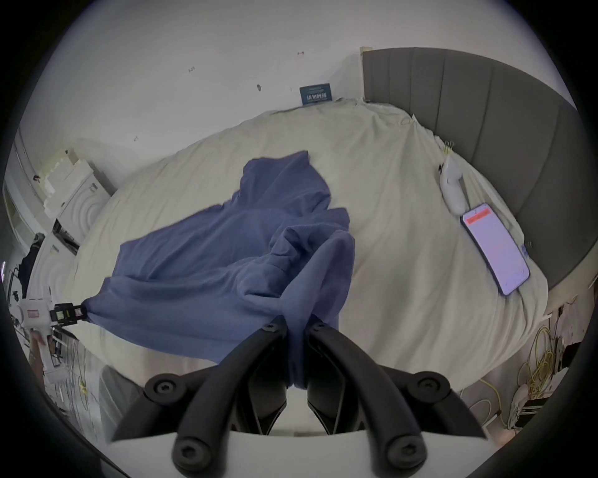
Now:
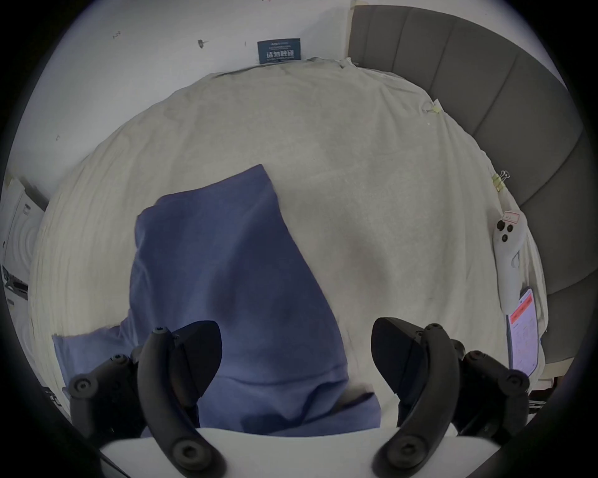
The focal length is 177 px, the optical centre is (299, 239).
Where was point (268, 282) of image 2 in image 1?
[302, 184]
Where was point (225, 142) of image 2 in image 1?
[286, 147]
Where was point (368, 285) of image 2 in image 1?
[343, 185]
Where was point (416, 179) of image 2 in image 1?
[376, 154]
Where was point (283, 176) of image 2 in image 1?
[312, 157]
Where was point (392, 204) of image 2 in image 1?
[359, 162]
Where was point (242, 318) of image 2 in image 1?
[290, 194]
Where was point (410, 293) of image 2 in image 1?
[364, 188]
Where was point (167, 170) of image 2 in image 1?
[255, 158]
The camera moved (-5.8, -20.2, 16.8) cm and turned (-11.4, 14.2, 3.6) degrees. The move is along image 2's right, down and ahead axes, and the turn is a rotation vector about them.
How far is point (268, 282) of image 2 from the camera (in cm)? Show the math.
Match in image 1: (302, 184)
Lens distortion: small
With the camera's turn undone = (302, 184) rotated by (11.4, -14.2, -3.6) degrees = (250, 141)
Shift in y = 141 - 282 = -141 px
Pixels from centre = 141 - 239 = -98 px
Depth = (focal length × move down - pixels from centre × move ahead) / shift = (177 × (-20.2) - (-98) × 16.8) / (-141) = (-3575.4 - (-1646.4)) / (-141) = -1929 / (-141) = 13.7 cm
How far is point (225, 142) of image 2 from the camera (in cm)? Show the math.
Match in image 1: (286, 147)
Lens distortion: too large to triangulate
Depth ≈ 20.1 cm
